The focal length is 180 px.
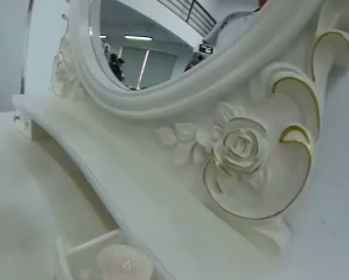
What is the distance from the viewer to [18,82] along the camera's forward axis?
90.5 centimetres

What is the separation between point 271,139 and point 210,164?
0.271 ft

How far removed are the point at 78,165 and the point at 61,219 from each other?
9.4 cm

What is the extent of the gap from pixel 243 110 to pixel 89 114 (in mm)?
331

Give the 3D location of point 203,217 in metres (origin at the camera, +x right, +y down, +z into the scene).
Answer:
(0.044, 0.101, 0.237)

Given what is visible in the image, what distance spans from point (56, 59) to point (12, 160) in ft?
1.153

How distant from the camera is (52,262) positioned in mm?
153

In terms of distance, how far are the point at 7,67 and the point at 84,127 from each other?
0.992 m

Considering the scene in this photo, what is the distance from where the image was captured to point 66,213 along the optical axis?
239 millimetres

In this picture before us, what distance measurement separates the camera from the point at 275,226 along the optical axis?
207 mm

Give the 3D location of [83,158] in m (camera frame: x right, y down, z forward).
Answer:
(-0.137, 0.023, 0.254)

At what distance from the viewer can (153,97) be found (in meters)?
0.296

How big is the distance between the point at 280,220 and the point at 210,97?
0.569 ft

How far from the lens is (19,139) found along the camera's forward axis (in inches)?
15.34

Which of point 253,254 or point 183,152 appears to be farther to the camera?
point 183,152

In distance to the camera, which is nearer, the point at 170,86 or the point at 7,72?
the point at 170,86

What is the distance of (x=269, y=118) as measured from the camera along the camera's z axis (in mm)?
221

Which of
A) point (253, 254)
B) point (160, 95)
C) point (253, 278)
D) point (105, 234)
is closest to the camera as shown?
point (253, 278)

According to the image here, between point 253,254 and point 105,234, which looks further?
point 105,234

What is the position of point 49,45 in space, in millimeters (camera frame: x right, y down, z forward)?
(-577, -529, 790)

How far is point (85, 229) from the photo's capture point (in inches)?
9.00

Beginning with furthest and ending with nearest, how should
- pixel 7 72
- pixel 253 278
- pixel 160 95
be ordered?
pixel 7 72 > pixel 160 95 > pixel 253 278

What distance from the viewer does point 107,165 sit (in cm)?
26.2
